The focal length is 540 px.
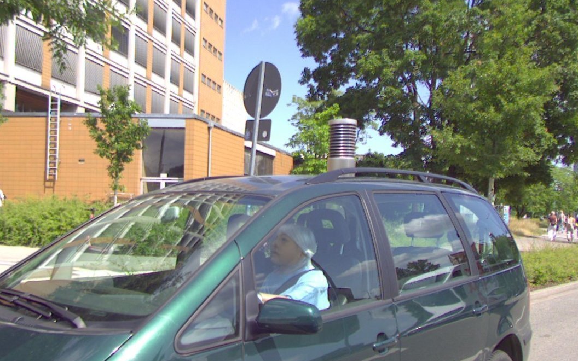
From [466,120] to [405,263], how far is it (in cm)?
875

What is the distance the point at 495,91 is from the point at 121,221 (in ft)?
35.1

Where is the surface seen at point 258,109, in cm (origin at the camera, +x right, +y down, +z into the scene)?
(-36, -75, 602)

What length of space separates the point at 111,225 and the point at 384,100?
1318 inches

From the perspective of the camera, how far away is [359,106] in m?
34.6

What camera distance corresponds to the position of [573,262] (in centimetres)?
1447

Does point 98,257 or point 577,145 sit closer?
point 98,257

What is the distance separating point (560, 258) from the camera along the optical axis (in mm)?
14340

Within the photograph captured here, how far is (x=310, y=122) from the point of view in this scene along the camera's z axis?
75.8ft

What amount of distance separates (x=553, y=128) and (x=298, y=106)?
1735 inches

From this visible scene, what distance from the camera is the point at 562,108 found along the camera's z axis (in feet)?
118

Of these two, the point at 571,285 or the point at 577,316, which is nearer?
the point at 577,316

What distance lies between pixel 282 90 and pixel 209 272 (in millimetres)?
2599

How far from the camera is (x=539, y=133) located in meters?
29.5

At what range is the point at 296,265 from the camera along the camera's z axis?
462cm

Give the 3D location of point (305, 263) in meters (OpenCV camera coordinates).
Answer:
(0.12, 0.66, 4.46)

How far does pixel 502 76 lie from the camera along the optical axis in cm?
1173

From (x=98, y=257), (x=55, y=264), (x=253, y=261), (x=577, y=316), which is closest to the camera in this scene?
(x=55, y=264)

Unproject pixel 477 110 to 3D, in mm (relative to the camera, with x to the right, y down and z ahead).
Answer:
(3621, -1299, 11528)

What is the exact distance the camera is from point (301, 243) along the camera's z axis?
296cm

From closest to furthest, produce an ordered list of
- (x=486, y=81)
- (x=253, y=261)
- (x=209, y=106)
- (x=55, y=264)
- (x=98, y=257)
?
(x=55, y=264) → (x=98, y=257) → (x=253, y=261) → (x=486, y=81) → (x=209, y=106)

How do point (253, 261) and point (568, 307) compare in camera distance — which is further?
point (568, 307)

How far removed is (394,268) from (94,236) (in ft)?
6.73
